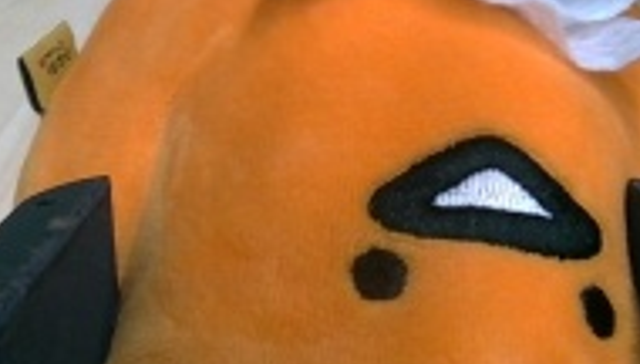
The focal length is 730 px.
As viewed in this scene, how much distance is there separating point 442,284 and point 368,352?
1.1 centimetres

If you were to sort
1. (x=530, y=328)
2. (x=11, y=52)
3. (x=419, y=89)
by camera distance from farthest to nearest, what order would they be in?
(x=11, y=52), (x=419, y=89), (x=530, y=328)

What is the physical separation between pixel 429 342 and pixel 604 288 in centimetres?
2.5

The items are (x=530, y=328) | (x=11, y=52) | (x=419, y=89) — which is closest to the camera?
(x=530, y=328)

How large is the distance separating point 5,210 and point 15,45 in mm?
60

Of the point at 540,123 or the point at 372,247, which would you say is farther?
the point at 540,123

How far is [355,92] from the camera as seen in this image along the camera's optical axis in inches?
4.05

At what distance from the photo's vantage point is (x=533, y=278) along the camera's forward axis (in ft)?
0.273

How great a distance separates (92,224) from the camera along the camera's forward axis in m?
0.083

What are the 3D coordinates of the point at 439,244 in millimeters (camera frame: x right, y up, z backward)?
(13, -7, -82)

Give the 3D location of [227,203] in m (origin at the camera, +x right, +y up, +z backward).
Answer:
(-0.012, -0.003, -0.096)

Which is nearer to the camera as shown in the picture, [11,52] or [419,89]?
[419,89]

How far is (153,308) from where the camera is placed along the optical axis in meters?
0.086

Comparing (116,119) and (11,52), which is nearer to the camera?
(116,119)

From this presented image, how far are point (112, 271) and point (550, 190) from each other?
0.054 metres

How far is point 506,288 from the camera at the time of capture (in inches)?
3.21

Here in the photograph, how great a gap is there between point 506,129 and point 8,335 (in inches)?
2.74

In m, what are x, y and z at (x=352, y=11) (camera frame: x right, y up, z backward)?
(0.005, 0.025, -0.109)

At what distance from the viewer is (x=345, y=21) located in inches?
4.27

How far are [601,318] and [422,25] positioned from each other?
48 mm

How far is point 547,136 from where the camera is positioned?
4.05 inches

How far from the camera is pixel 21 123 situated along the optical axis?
0.202 m

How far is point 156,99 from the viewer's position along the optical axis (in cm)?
9.7
